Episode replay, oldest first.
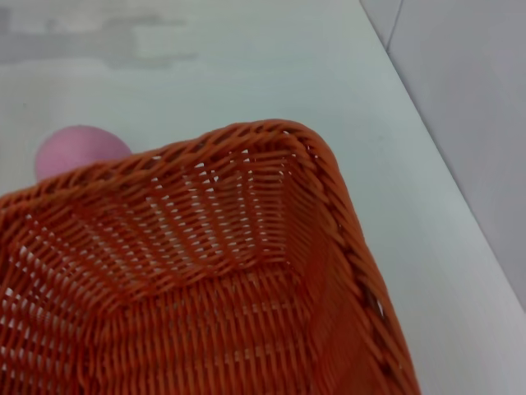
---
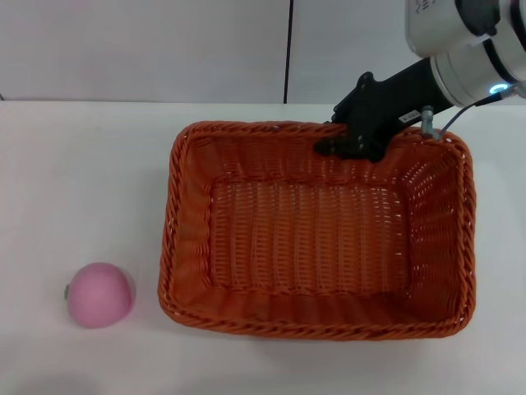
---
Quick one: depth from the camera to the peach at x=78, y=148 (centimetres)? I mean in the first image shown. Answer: about 34.6cm
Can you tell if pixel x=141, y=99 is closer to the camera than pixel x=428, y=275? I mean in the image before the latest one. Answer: no
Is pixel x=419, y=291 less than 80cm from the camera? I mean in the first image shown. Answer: yes
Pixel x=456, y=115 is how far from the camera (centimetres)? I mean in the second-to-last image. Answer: about 40.8cm
